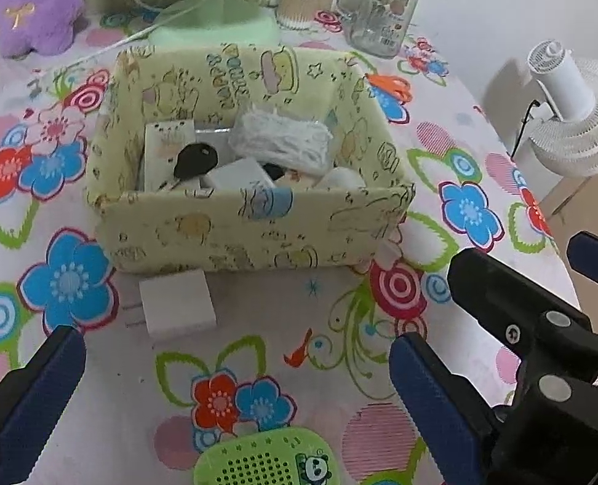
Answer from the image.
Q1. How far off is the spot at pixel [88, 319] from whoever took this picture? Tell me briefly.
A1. Its depth is about 23.7 centimeters.

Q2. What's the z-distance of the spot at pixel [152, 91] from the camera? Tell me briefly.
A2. Its depth is about 28.3 centimeters.

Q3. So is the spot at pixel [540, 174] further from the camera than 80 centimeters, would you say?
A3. Yes

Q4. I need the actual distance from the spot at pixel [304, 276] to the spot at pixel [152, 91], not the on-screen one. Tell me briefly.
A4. roughly 19.9 centimeters

